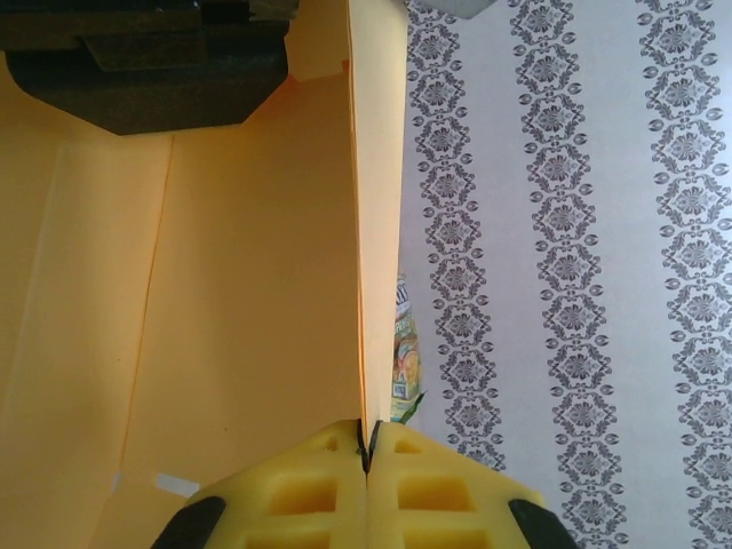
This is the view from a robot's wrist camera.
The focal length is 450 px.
estimated depth of point (x=590, y=356) ... 533mm.
range to point (x=644, y=335) ... 514mm.
real distance point (x=421, y=281) to point (x=670, y=453) ... 349mm.
point (x=6, y=355) distance from lens ... 129mm.
Euclidean distance point (x=9, y=198) to point (x=490, y=71) ... 548mm.
